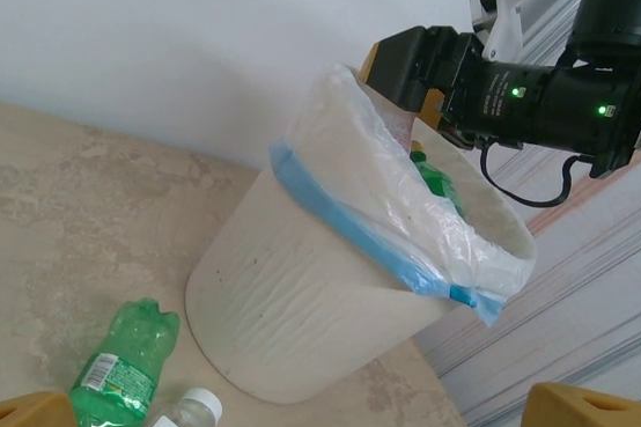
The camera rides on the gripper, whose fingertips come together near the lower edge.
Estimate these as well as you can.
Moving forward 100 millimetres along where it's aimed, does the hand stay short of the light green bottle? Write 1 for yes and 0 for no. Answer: 1
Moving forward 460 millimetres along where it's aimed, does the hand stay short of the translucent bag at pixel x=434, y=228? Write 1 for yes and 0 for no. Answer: 0
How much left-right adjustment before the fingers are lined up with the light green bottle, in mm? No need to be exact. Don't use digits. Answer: left: one hundred thirty-eight millimetres
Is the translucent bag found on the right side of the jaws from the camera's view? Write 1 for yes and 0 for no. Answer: 1
